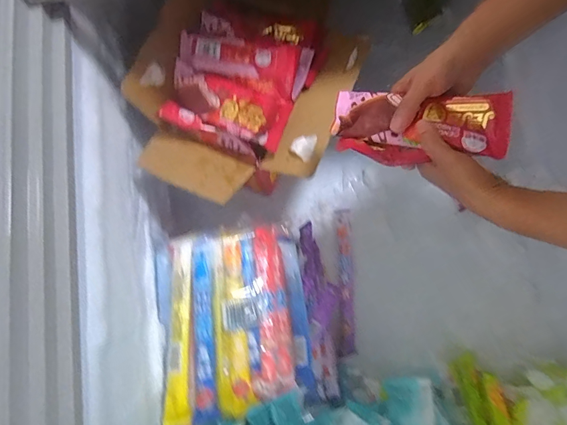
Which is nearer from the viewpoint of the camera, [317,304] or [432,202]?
[317,304]

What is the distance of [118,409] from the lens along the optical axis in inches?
17.76

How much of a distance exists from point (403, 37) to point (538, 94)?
13.64 inches

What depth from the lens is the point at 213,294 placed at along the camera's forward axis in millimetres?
572

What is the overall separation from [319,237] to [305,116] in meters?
0.25

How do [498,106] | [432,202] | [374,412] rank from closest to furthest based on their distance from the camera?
[498,106] → [374,412] → [432,202]

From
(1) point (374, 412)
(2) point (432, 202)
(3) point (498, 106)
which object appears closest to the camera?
(3) point (498, 106)

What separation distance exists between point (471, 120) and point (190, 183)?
15.01 inches

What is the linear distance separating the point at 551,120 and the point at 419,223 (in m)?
0.28

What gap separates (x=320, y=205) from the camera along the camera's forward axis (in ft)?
2.48

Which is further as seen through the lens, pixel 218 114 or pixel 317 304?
pixel 317 304

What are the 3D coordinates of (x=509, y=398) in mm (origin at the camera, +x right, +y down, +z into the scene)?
(374, 308, 609)

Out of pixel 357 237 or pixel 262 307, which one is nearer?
pixel 262 307

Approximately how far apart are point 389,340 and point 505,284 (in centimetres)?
24.2

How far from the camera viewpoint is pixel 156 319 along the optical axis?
0.58 metres

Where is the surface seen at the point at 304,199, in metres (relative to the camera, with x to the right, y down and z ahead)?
(0.043, -0.026, 0.779)

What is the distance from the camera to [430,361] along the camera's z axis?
0.68m

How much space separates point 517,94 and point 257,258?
1.701 ft

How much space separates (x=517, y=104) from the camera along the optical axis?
628 millimetres

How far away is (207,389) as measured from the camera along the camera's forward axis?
53.4 cm

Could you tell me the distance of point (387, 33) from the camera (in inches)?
33.31

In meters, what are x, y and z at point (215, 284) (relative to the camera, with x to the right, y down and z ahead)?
(-0.101, 0.108, 0.575)

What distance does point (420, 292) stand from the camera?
0.72 m
